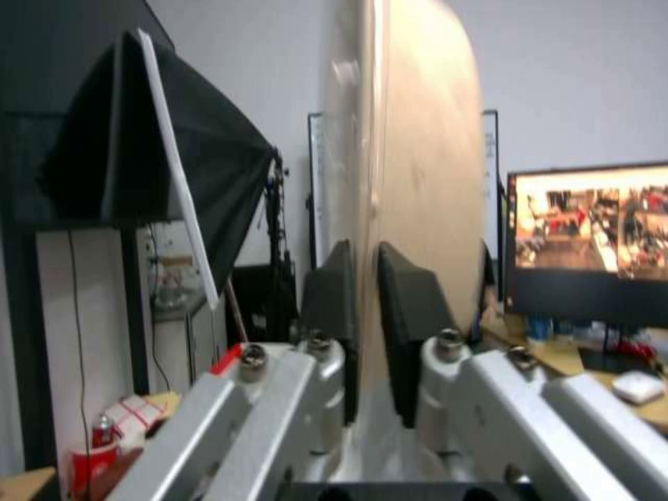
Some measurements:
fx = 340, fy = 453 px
Say the depth of the beige lidded bowl at (417, 174).
a) 0.8 ft
b) 0.5 ft
-> b
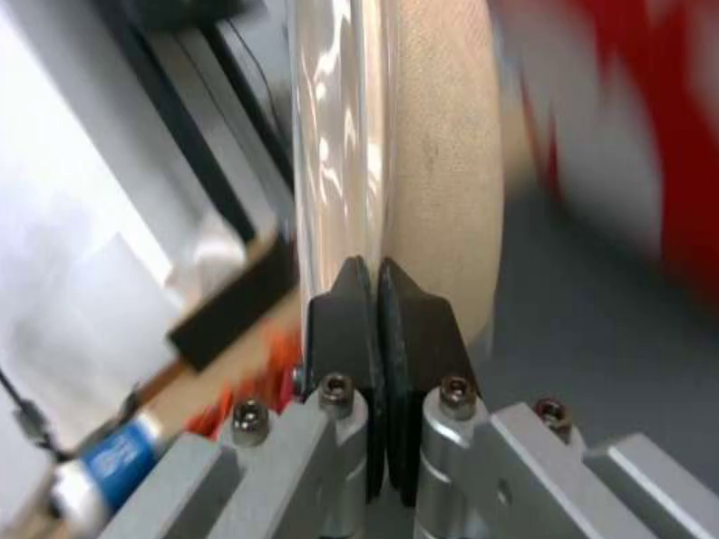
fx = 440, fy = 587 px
Say the depth of the point at (34, 466).
a) 12.0 ft
b) 6.1 ft
c) 23.7 ft
d) 3.1 ft
-> d
